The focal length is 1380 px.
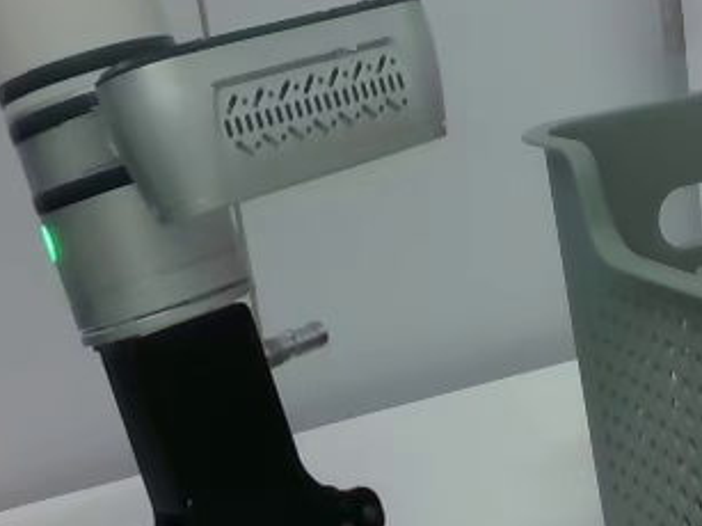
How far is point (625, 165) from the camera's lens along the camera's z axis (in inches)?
22.34

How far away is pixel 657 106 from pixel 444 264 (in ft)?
1.16

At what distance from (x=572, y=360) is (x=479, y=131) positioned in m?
0.17

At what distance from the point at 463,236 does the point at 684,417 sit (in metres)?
0.47

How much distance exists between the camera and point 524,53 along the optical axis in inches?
35.24

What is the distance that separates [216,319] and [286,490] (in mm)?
62

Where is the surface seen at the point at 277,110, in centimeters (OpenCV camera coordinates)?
(-2.2, -4.6, 41.9)

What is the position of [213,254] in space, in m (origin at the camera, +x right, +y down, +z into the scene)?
(-0.044, -0.003, 0.442)

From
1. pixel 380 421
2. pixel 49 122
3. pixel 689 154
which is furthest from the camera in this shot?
pixel 380 421

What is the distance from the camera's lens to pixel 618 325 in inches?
19.25

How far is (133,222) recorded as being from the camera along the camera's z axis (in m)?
0.43

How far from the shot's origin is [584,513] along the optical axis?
2.161 feet

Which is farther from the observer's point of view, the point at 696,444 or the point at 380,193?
the point at 380,193

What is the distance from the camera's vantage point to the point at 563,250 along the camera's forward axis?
20.60 inches

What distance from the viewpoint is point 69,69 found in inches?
17.25

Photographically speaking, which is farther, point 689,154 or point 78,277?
point 689,154

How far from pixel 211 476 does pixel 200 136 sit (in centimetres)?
11.0

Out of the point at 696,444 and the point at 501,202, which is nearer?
the point at 696,444

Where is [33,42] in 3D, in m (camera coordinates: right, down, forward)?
(-0.101, -0.070, 0.441)

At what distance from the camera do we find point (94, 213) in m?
0.43

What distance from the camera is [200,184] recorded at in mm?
413

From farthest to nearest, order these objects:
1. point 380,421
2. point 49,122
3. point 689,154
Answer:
point 380,421, point 689,154, point 49,122

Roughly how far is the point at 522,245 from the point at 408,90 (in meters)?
0.49
